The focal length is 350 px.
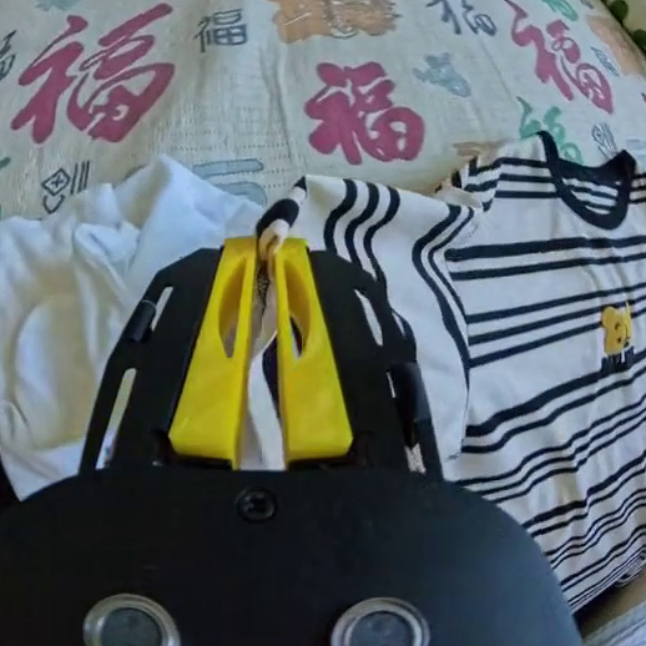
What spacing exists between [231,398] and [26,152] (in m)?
0.329

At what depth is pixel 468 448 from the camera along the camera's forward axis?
27.7cm

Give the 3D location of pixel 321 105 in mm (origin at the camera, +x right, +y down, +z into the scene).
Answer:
(3, -186, 263)

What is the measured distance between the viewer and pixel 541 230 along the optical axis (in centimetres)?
29.6

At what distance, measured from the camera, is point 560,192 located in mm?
302

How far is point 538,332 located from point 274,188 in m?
0.263

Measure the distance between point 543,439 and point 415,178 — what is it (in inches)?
10.43

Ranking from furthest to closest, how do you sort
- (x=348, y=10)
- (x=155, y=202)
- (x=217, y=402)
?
(x=348, y=10), (x=155, y=202), (x=217, y=402)

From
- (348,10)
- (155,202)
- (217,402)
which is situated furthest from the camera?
(348,10)

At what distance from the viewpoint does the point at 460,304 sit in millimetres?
275

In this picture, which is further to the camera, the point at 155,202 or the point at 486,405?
the point at 486,405

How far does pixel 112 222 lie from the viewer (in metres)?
0.212

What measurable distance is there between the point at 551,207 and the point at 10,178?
0.524 m

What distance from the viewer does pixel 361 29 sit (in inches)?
10.80

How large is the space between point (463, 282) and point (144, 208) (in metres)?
0.254

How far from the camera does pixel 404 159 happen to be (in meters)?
0.274

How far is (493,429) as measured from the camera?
28.1cm

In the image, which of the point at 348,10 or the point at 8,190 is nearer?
the point at 8,190

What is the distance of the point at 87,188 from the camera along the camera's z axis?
211 millimetres

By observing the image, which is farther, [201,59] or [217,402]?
[201,59]

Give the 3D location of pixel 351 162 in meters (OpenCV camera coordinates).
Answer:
(0.026, -0.129, 0.265)

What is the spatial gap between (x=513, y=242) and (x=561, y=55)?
0.326 metres

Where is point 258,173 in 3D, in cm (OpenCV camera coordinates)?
(-4.9, -11.4, 25.0)
